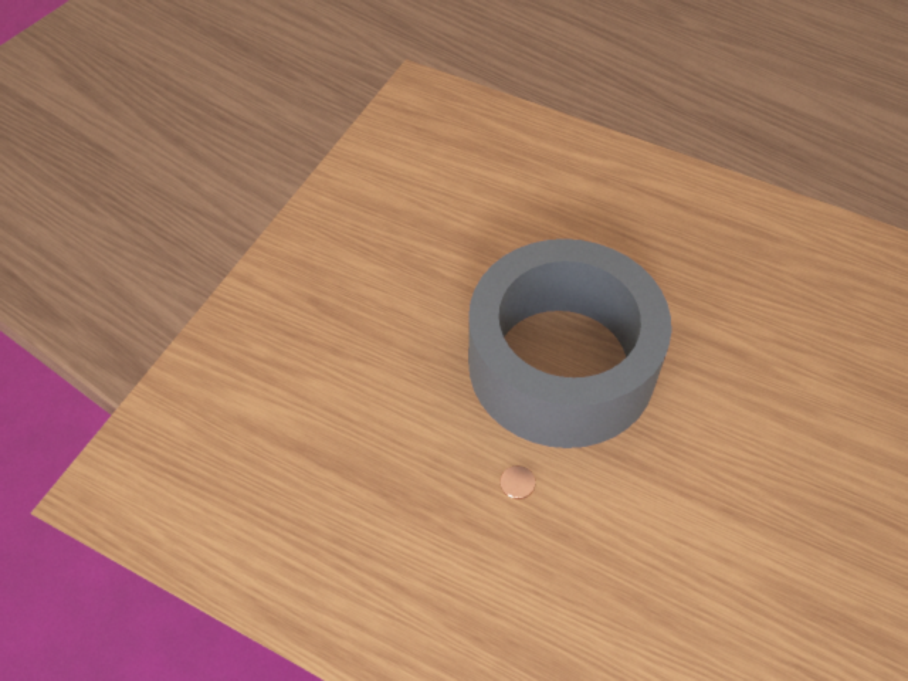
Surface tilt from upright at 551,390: 90°
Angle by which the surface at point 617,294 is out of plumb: 0°
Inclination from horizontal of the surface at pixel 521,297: 90°
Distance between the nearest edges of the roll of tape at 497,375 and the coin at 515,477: 0.6 inches
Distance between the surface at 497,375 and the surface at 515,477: 2.3 inches
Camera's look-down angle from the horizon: 57°
